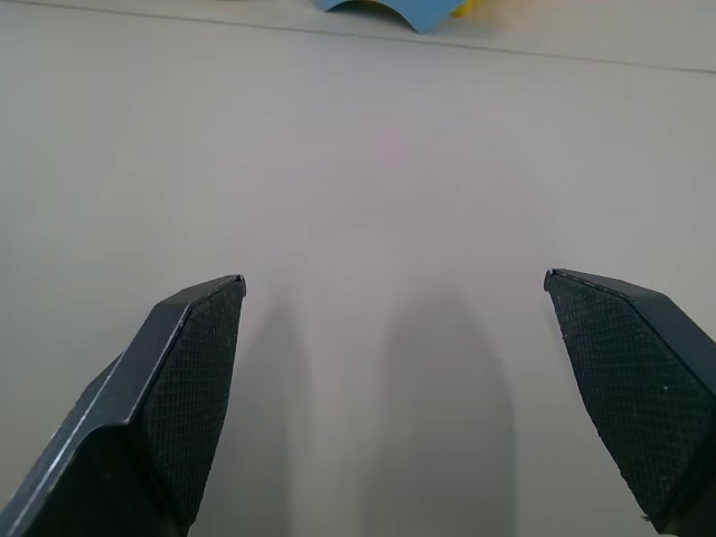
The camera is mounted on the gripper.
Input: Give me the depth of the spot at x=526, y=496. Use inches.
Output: 3.7 in.
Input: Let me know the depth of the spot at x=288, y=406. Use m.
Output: 0.103 m.
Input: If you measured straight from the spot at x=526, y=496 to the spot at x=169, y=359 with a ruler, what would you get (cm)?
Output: 8.0 cm.
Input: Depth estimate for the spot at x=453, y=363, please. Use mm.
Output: 114 mm.
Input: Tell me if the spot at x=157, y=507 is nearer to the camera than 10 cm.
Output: Yes.
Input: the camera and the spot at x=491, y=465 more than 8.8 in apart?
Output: No.
